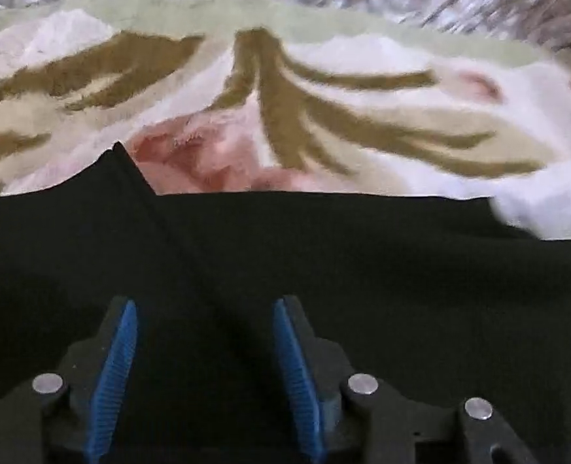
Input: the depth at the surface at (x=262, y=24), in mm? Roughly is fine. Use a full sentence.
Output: The camera is separated from the surface at (x=262, y=24) by 290 mm.
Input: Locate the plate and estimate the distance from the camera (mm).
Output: I'd need a view that shows the plate, and this one doesn't.
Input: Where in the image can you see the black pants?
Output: (x=405, y=275)
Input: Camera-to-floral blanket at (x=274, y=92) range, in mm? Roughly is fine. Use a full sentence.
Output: From the lens, the floral blanket at (x=274, y=92) is about 258 mm away.
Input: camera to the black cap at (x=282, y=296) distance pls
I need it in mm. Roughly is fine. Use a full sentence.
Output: I can't find the black cap in this picture.
